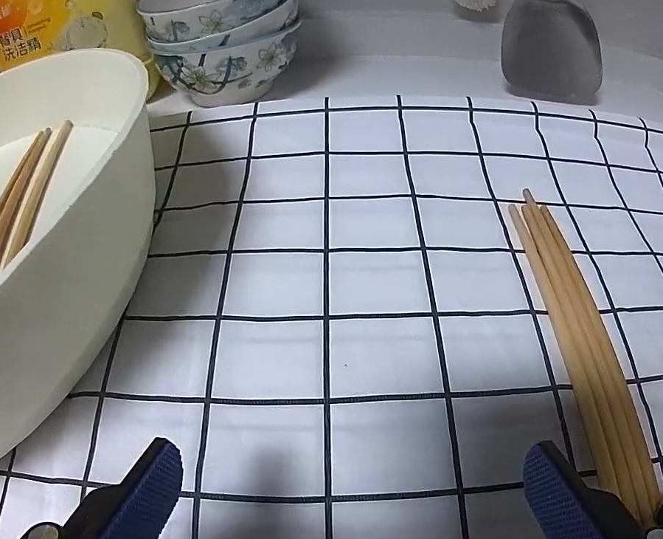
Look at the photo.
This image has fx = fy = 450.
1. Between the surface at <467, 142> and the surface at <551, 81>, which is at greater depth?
The surface at <551, 81>
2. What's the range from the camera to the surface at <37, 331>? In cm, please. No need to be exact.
13cm
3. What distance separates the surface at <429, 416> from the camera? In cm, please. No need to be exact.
16cm
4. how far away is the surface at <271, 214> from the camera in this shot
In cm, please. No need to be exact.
24cm
